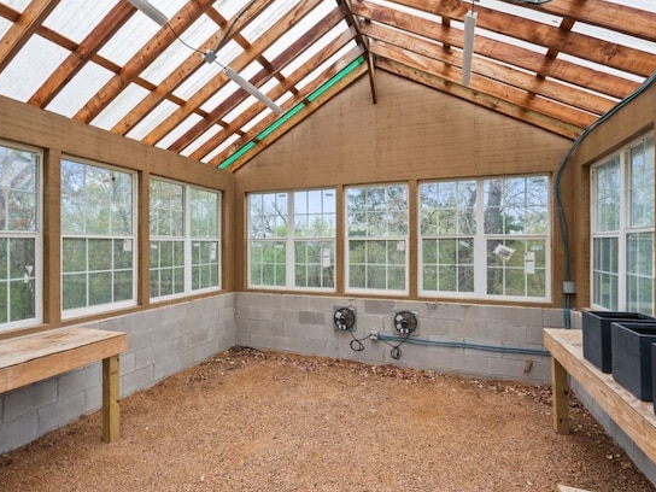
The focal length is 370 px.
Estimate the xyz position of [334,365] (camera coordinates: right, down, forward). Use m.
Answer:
(0.08, 1.56, 4.86)

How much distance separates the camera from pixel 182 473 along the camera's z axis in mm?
2523

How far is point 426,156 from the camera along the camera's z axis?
15.4 feet

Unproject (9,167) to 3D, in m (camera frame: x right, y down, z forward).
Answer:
(-2.60, -0.64, 2.93)

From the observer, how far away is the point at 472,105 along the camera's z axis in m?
4.55

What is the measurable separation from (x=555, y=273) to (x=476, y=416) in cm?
191

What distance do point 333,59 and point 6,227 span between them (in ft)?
12.6

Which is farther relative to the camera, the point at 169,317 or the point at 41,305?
the point at 169,317

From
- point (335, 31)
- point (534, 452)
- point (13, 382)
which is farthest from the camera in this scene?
point (335, 31)

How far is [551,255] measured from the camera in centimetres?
436

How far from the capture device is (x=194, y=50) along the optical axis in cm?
314

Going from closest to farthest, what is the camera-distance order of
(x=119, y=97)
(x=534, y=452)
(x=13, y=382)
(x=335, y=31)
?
(x=13, y=382) < (x=534, y=452) < (x=119, y=97) < (x=335, y=31)

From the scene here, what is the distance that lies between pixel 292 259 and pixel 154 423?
2.80m

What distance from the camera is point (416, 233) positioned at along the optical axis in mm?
4769

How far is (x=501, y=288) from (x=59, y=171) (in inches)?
188

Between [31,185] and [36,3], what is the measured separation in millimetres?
1461

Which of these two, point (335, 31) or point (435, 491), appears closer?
point (435, 491)

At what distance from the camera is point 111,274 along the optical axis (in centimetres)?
383

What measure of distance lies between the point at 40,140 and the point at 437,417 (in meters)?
4.23

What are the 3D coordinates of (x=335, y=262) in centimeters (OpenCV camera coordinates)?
(10, 23, 515)

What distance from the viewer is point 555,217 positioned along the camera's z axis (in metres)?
4.34

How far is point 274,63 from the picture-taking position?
399 centimetres

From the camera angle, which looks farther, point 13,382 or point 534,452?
point 534,452
